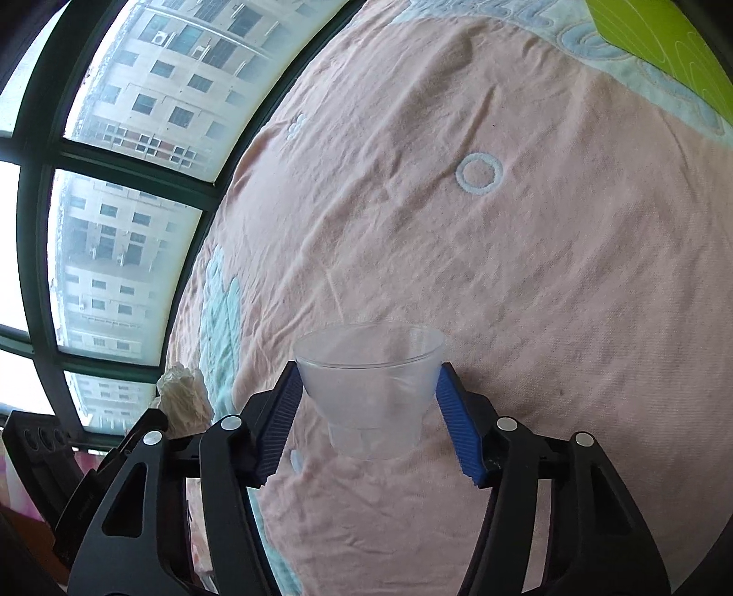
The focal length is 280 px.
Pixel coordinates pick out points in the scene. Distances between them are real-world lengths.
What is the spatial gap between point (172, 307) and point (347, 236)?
0.66 metres

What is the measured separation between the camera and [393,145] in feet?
0.59

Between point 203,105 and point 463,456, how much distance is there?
23.35 inches

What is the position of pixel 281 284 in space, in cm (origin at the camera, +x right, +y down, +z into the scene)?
(-7.9, -1.1, 24.9)

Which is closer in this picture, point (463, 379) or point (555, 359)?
point (555, 359)

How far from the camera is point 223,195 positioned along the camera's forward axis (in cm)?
47.5

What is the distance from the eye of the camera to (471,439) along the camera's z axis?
7.3cm

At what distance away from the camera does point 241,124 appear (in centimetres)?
43.2

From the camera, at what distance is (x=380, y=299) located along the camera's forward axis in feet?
0.55

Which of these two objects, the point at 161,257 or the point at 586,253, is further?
the point at 161,257

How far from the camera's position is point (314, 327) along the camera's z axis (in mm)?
206

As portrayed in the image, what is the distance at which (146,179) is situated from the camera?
366 millimetres

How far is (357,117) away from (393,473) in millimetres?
277

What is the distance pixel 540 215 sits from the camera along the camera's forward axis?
109mm

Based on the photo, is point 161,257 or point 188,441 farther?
point 161,257

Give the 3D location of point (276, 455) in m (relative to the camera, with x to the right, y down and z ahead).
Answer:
(-0.030, 0.051, 0.078)

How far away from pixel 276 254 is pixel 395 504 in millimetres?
239

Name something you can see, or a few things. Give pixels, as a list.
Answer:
- clear plastic cup (371, 390)
